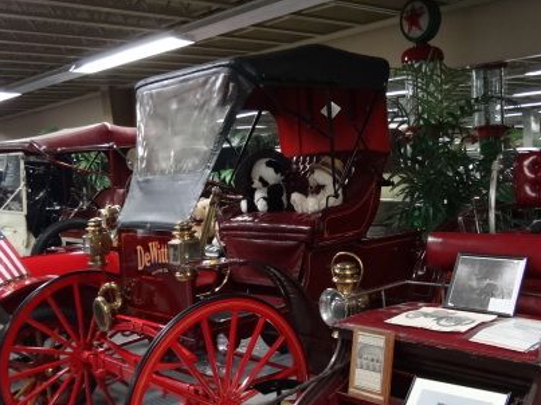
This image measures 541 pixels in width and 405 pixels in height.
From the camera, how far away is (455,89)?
5219 millimetres

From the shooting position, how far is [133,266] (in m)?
3.90

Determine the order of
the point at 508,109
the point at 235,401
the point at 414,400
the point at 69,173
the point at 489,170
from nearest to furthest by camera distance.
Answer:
the point at 414,400 < the point at 235,401 < the point at 489,170 < the point at 69,173 < the point at 508,109

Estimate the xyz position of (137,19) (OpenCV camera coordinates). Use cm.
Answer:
(-184, -256, 899)

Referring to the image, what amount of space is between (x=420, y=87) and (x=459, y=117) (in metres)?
0.41

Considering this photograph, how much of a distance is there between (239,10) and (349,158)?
4301mm

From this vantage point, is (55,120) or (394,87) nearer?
(394,87)

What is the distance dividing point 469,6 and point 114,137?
4.83 meters

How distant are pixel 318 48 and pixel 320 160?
1.16 meters

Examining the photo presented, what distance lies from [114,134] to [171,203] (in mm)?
3691

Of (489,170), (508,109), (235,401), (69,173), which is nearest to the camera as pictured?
(235,401)

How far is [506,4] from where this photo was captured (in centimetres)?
780

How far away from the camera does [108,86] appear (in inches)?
562

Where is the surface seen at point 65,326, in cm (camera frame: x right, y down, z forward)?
(-119, 72, 386)

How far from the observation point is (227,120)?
3.24 meters

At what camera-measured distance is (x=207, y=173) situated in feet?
10.8

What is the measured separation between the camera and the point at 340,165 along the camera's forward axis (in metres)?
4.45

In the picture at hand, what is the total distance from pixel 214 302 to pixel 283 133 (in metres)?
2.25

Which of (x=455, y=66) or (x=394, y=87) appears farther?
(x=394, y=87)

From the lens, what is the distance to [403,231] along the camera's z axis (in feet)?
16.3

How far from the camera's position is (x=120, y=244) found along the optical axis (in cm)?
397

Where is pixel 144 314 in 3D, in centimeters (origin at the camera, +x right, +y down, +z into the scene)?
(-73, 65, 382)
